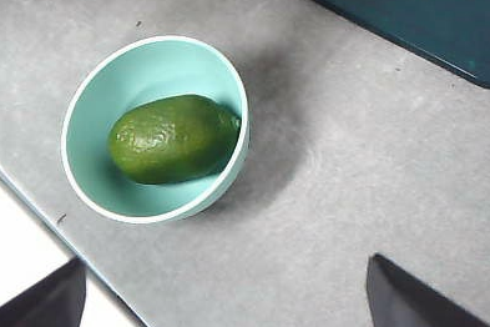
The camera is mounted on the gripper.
[request] Tell me how much farther the gripper must advance to line up with the teal bowl at [153, 69]. I need it in centimetres. Just the number.
[reply] 26.5
[request] Which side would I find the teal bowl at [153, 69] on relative to my fingers, left or right?
[reply] left
